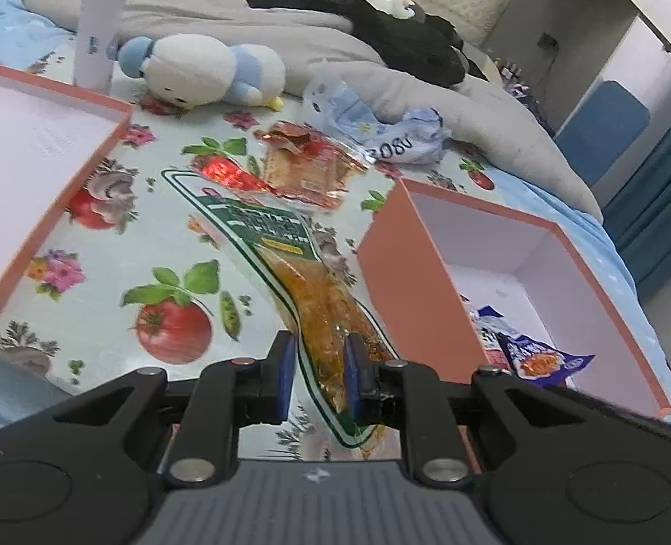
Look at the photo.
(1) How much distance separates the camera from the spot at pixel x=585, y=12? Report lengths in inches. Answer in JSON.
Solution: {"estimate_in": 65.2}
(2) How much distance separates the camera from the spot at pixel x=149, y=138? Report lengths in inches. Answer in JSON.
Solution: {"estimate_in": 20.1}
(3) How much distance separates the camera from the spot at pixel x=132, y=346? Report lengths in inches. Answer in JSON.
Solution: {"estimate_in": 12.8}
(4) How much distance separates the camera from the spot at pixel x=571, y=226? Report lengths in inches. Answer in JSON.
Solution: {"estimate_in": 36.7}
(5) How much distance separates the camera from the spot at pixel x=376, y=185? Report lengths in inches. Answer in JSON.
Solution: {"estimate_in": 26.0}
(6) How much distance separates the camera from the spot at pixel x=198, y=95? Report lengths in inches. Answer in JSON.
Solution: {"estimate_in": 21.5}
